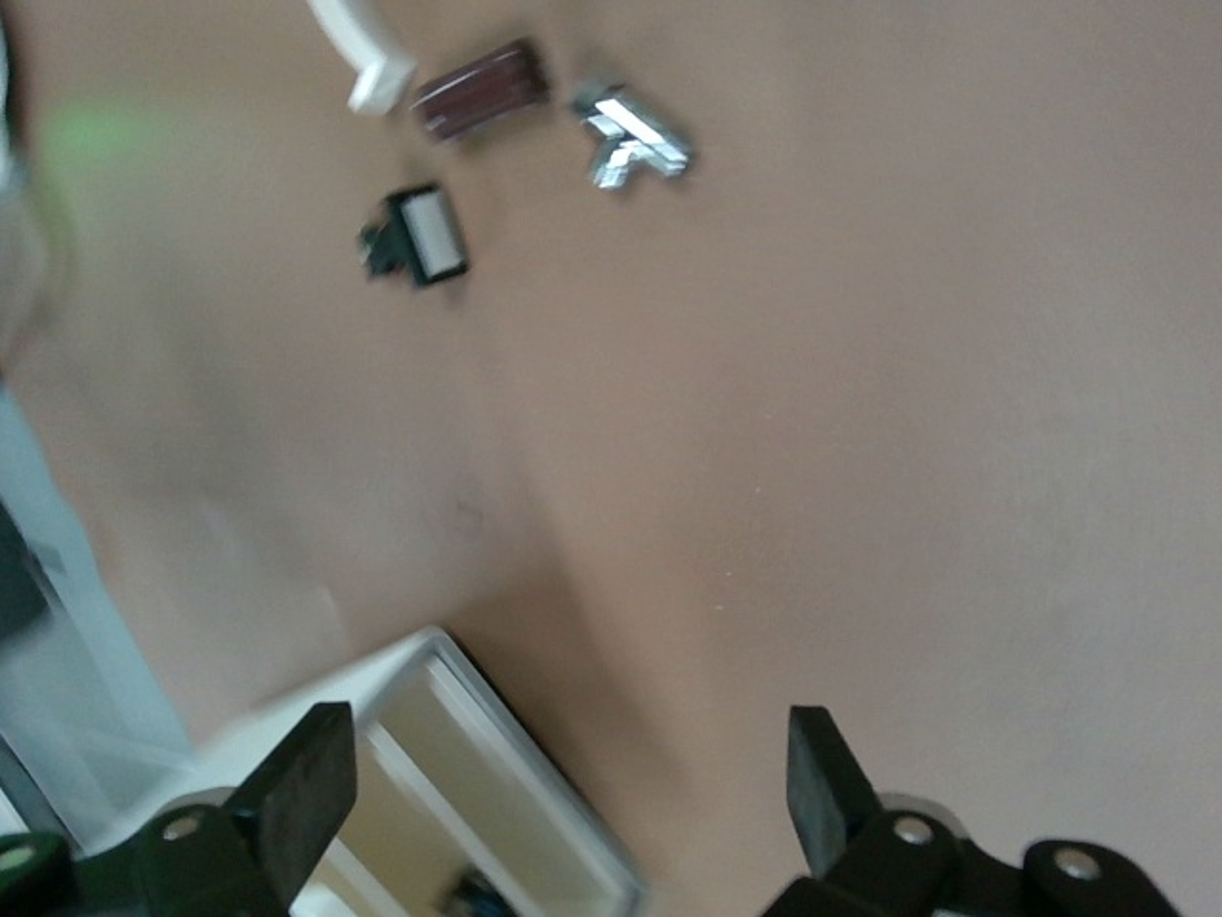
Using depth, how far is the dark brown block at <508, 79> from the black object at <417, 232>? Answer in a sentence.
The distance is about 0.092 metres.
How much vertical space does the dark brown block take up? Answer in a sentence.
Its top is 0.026 metres up.
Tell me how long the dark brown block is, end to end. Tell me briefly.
0.065 metres or so.
